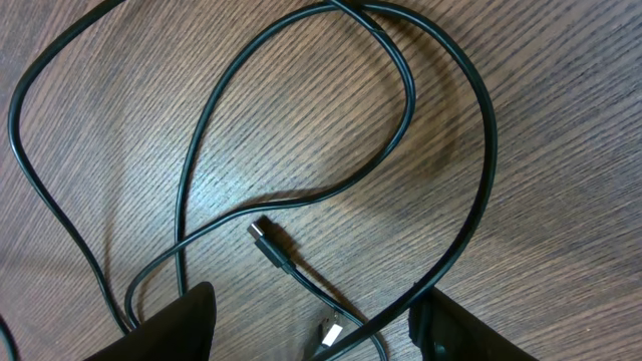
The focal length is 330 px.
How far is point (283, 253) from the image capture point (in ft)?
0.477

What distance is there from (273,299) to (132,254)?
0.272 feet

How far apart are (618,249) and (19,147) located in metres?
0.265

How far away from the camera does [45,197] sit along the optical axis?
172 millimetres

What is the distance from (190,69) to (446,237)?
12.6 centimetres

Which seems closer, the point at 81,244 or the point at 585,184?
the point at 585,184

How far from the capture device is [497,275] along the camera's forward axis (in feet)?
0.416

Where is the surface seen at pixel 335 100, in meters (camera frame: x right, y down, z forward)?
(0.007, -0.030, 0.125)

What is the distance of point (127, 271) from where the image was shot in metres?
0.182

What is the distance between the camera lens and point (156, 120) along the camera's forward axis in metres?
0.149

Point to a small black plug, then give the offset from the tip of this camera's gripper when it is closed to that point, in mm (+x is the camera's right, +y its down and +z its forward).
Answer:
(273, 252), offset (-19, -3, 49)

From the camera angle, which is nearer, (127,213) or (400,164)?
(400,164)

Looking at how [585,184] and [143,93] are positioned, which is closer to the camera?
[585,184]

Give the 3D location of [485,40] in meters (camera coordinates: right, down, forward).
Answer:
(0.055, -0.046, 0.106)

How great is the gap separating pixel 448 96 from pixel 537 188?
0.045 meters

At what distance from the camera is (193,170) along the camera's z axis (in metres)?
0.151

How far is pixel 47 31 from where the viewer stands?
15.1 centimetres

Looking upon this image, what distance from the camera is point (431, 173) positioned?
4.83 inches
